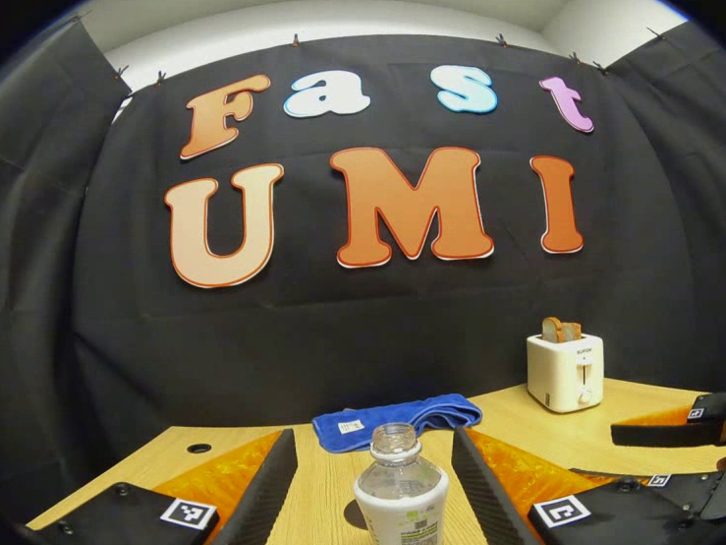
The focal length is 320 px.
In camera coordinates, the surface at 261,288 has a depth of 22.7 inches.
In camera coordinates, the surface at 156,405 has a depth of 21.5 inches.
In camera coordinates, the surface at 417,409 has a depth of 20.4 inches.
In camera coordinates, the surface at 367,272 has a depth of 23.3 inches.
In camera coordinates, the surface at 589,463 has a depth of 9.9 inches.
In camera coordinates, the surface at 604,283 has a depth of 24.0 inches.
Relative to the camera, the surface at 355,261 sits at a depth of 23.3 inches.
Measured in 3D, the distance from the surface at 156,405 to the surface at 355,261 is 23.2 inches.
